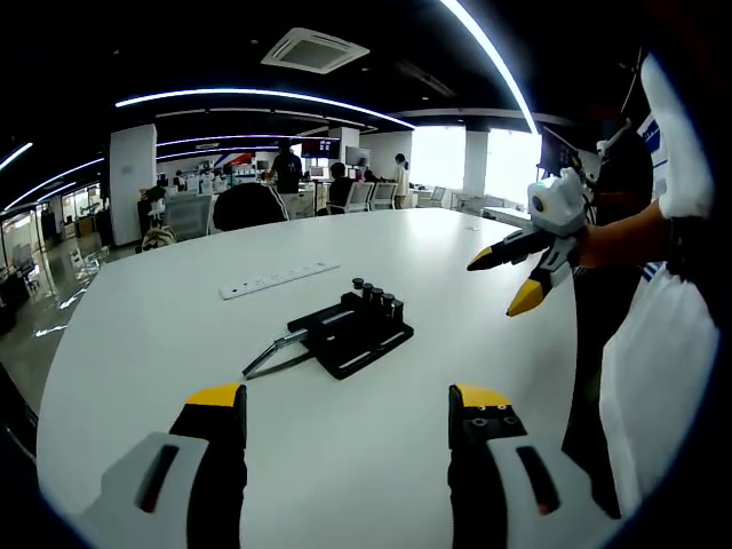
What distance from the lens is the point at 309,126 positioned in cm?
634.1

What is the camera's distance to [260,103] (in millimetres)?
4042

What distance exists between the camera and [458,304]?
0.453 meters

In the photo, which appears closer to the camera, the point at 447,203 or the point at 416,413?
the point at 416,413

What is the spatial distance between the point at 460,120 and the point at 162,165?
822.2 centimetres

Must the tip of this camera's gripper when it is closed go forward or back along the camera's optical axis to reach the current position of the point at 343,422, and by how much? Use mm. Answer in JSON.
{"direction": "forward", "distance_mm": 102}

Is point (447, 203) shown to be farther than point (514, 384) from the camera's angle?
Yes

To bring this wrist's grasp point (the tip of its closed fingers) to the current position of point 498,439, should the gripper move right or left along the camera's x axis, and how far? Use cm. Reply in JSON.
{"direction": "right", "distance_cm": 4.5}

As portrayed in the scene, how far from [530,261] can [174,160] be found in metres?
7.957

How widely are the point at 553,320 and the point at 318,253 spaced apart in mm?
643

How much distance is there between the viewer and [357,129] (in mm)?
6575

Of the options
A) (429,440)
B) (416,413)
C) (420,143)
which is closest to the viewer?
(429,440)

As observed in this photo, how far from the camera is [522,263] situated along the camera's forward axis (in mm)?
730

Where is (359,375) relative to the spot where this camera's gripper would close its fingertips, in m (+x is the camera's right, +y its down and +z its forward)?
(0.002, 0.064, 0.167)

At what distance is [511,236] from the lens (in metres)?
0.278

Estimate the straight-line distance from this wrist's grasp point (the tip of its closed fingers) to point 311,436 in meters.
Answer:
0.138

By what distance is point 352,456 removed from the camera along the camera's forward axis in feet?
0.591

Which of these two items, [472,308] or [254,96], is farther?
[254,96]

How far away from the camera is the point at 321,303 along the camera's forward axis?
438 mm

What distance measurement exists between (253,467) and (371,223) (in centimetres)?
108.2

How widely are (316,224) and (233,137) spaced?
21.288 feet

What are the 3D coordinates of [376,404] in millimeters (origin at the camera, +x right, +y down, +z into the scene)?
(25, 142, 242)

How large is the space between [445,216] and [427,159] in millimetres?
5264

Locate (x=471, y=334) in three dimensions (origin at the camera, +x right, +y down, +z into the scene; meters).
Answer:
(0.196, 0.096, 0.361)

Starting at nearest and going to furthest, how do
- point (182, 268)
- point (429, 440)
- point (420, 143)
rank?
point (429, 440)
point (182, 268)
point (420, 143)

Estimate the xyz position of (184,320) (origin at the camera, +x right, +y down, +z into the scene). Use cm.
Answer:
(-30.5, 7.8, 34.8)

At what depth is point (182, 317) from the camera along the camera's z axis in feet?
1.169
